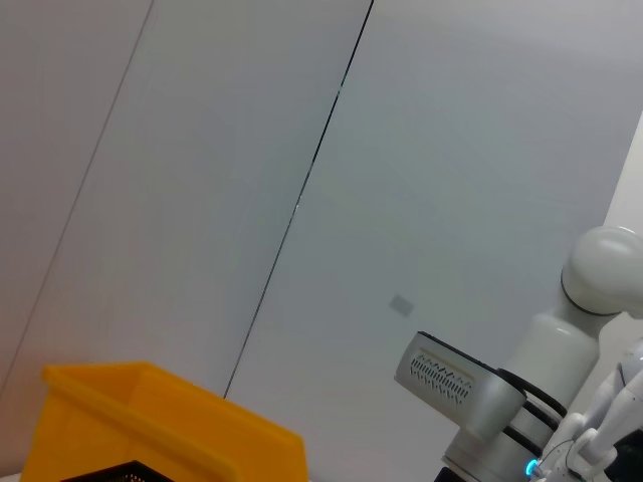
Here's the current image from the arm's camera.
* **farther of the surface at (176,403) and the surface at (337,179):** surface at (337,179)
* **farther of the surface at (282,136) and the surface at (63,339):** surface at (282,136)
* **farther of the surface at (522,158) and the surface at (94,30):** surface at (522,158)
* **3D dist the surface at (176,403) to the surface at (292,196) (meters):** 0.380
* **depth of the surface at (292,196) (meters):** 0.877
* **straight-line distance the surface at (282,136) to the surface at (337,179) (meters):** 0.119
